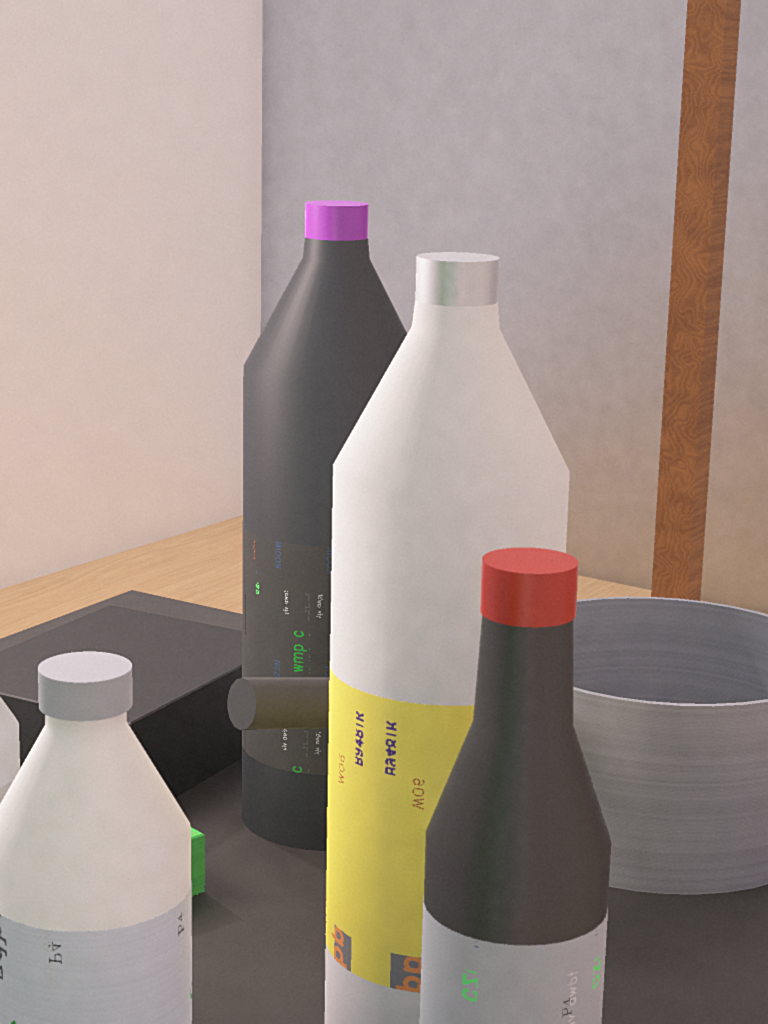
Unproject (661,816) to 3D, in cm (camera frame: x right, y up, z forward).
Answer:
(12.9, -14.2, 85.7)

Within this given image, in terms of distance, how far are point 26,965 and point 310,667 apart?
0.313 meters

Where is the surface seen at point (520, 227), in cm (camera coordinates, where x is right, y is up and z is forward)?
(33.5, 69.8, 452.1)

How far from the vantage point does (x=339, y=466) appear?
26.62 inches

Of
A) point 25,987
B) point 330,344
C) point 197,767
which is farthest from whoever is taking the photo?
point 197,767

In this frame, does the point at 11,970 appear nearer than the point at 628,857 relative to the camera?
Yes

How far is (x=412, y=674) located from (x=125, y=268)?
4.017 metres

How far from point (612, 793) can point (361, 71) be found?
404.3 centimetres

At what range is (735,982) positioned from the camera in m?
0.787

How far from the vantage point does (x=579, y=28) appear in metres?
4.326

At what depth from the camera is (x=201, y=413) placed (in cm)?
490.3

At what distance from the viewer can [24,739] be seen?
0.952 metres

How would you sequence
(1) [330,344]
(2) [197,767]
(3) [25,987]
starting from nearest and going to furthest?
(3) [25,987] < (1) [330,344] < (2) [197,767]

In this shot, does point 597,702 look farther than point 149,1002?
Yes

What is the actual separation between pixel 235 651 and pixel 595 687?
200 millimetres

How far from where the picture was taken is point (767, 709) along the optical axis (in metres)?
0.850

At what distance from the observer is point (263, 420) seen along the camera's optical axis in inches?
34.08

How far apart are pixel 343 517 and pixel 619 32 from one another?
3807 millimetres

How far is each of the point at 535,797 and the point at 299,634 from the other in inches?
12.71

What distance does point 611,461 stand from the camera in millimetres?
4500

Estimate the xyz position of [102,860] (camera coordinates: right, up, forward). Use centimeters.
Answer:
(-8.8, -10.9, 57.8)

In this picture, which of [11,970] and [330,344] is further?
[330,344]

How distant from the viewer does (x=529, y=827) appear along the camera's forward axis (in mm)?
569
